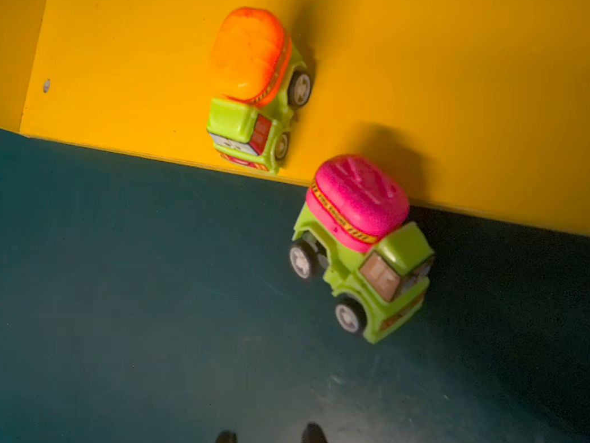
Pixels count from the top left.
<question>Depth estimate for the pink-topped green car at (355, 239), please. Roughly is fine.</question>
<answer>About 11 centimetres</answer>
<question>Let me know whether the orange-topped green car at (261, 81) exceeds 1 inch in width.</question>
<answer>Yes</answer>
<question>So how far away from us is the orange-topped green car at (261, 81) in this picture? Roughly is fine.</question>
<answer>About 13 centimetres</answer>
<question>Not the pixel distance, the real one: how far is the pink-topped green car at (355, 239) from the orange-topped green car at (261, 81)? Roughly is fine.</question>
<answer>About 6 centimetres</answer>
